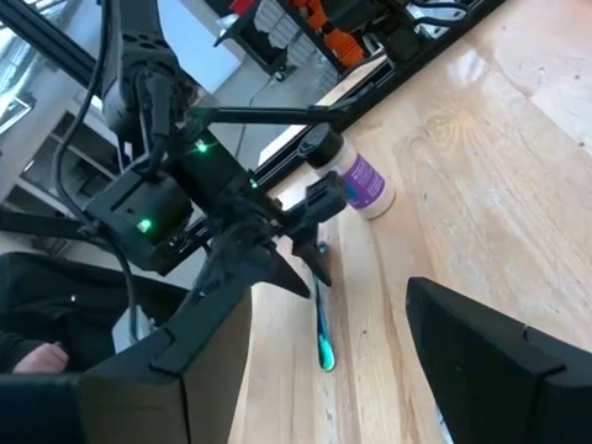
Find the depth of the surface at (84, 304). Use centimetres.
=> 106.2
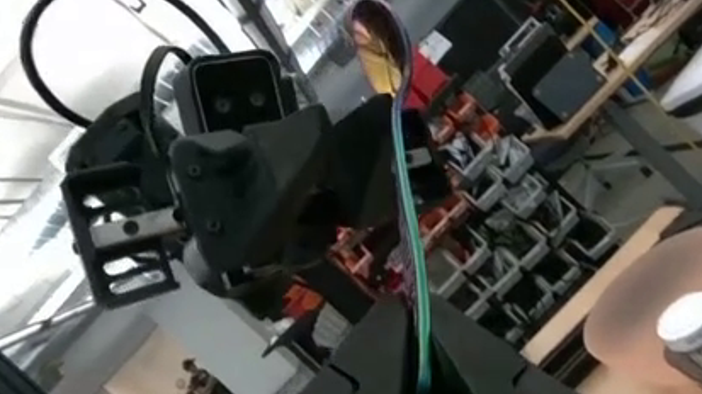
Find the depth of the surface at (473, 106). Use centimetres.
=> 227.2
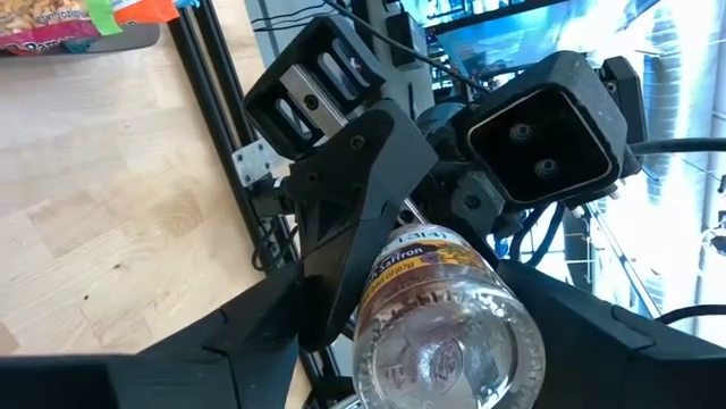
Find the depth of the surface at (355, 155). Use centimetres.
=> 12.9
